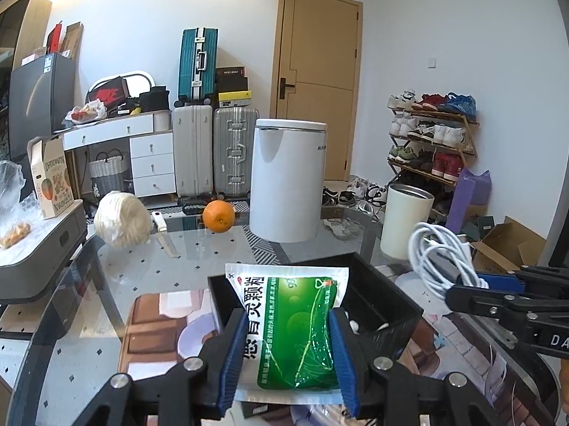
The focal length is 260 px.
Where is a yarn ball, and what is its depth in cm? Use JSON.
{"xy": [123, 223], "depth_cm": 38.0}
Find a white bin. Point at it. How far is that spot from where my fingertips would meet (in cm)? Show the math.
Where the fingertips would meet: at (289, 315), depth: about 13.1 cm
White bin: at (289, 150), depth: about 40.3 cm
Forward = object depth - fingertip depth = 40.3 - 13.1 = 27.2 cm
Right of the fingertips: about 0.0 cm
Down from the fingertips: about -20.0 cm
Total distance = sqrt(forward^2 + right^2 + down^2) = sqrt(27.2^2 + 0.0^2 + (-20.0)^2) = 33.8 cm
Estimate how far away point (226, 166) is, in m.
1.837
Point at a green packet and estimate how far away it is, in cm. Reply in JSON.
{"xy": [287, 302], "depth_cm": 12.7}
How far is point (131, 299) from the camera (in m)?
0.299
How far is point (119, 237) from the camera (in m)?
0.383
